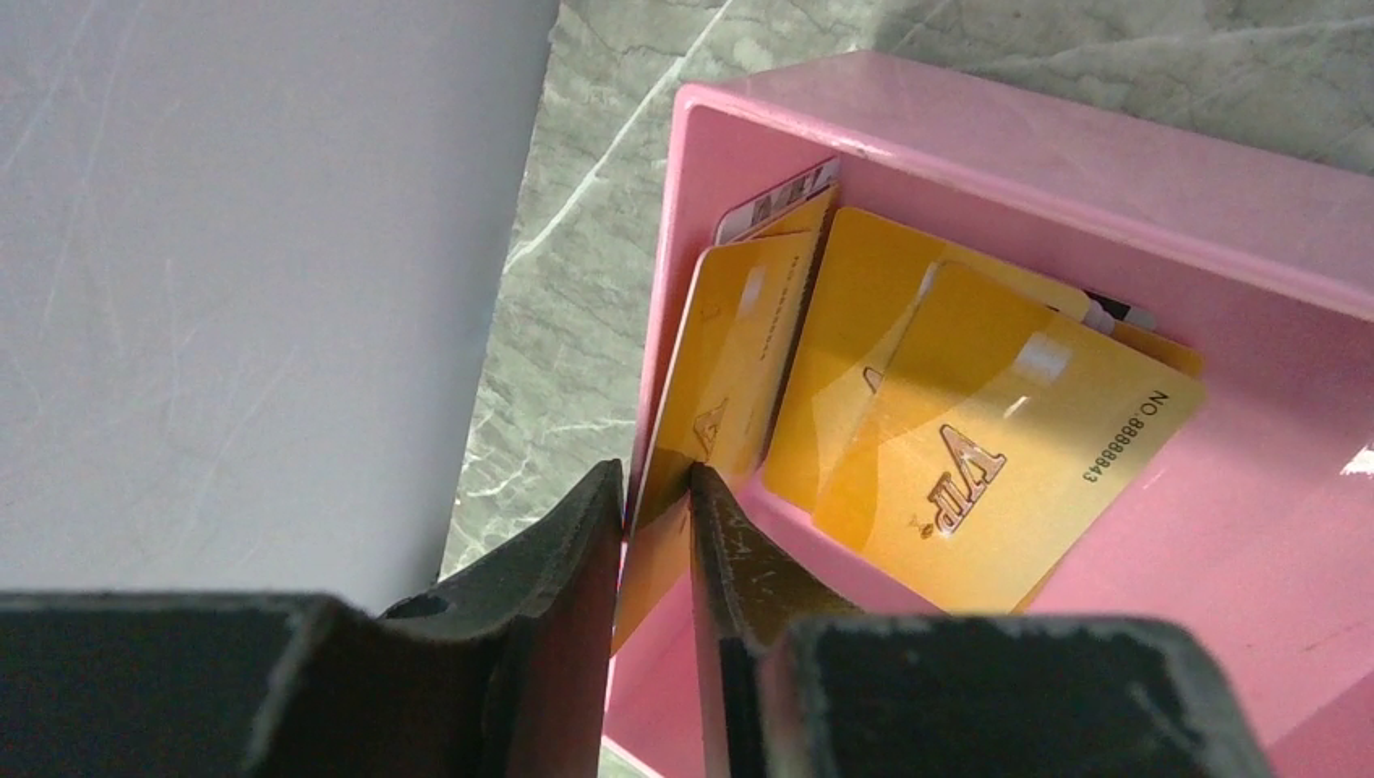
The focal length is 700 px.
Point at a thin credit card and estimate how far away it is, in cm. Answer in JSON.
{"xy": [1023, 414], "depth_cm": 14.8}
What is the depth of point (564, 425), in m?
0.258
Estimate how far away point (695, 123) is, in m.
0.096
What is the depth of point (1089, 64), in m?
0.129
